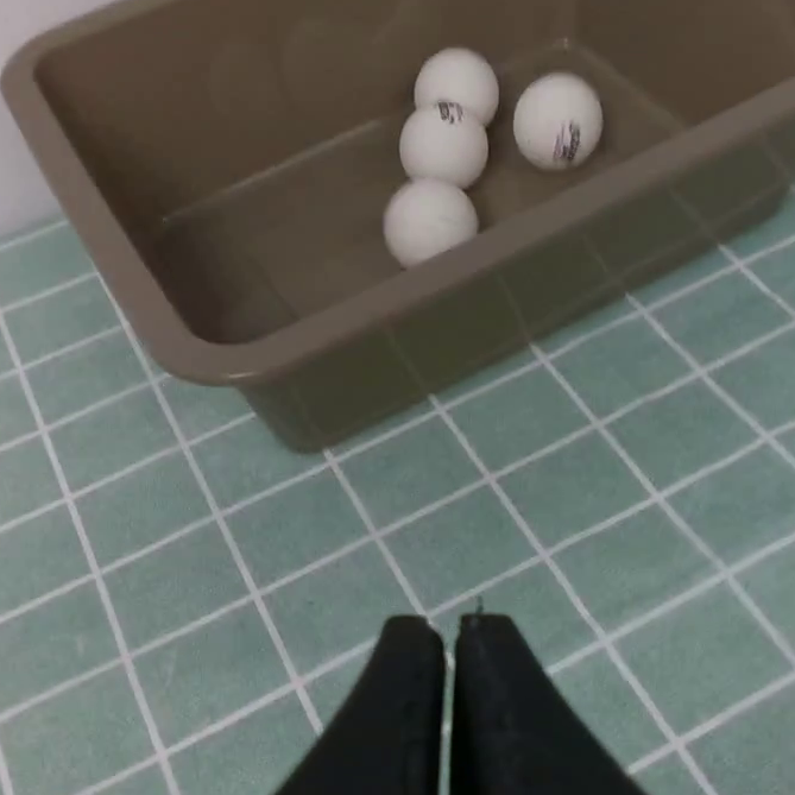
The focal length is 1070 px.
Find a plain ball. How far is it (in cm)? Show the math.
Position in the image: (459, 80)
Endpoints: (419, 72), (498, 93)
Apparent size = √((498 − 419)² + (93 − 72)²) = 82 px
True size ≈ 3.7 cm
Distance from the camera = focal length × true size / apparent size = 1070 × 3.7 / 82 = 48.3 cm
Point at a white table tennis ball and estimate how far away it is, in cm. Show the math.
Position in the image: (559, 113)
Endpoints: (558, 73), (558, 169)
Apparent size = 169 − 73 = 96 px
True size ≈ 4.2 cm
Distance from the camera = focal length × true size / apparent size = 1070 × 4.2 / 96 = 46.8 cm
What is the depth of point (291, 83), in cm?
49.1
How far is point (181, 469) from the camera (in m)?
0.416
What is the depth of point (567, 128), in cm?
46.3
